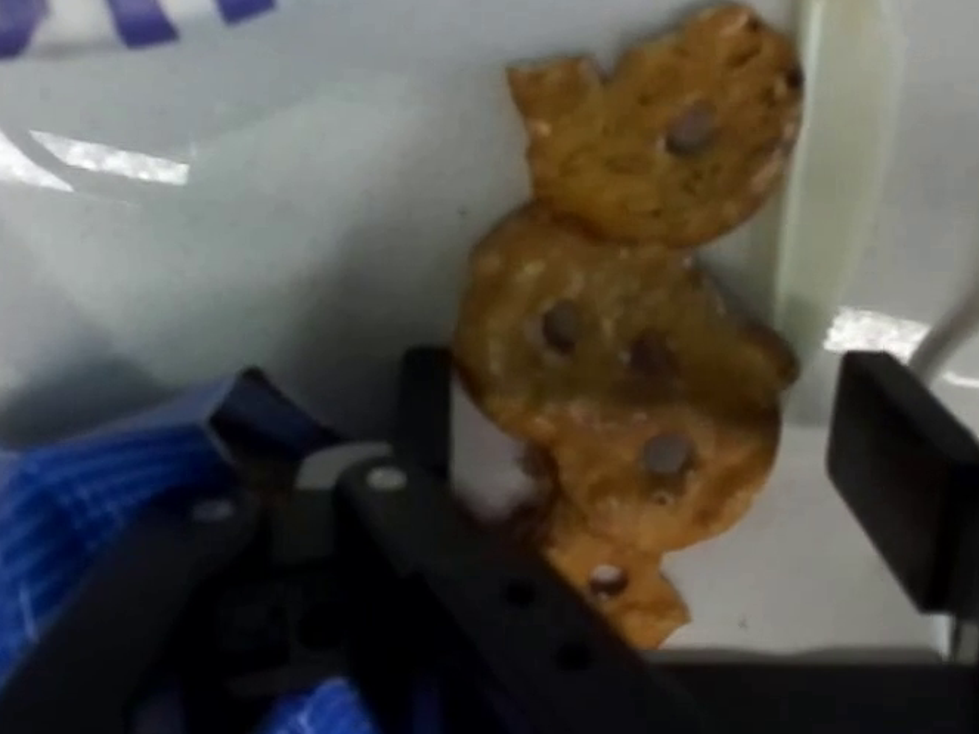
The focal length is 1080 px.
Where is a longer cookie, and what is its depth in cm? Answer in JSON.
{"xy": [601, 334], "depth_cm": 16.0}
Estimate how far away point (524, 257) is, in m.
0.16
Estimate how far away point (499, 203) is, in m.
0.16
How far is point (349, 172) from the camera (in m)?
0.16
